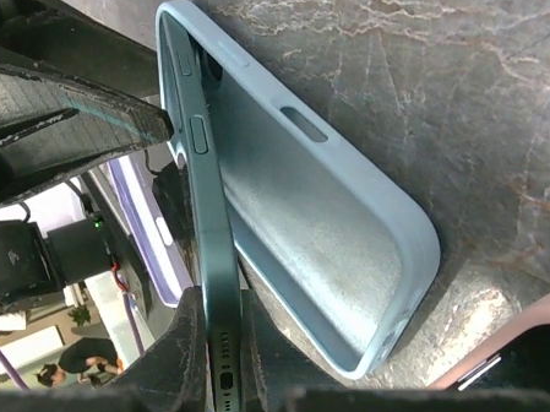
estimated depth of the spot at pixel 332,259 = 158 mm
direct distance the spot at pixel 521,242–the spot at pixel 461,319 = 30 mm
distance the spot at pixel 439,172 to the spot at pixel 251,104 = 73 mm
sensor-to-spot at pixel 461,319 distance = 125 mm
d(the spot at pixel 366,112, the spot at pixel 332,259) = 50 mm
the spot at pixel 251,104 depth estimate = 166 mm
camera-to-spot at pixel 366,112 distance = 130 mm
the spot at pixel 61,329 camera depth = 5161 mm
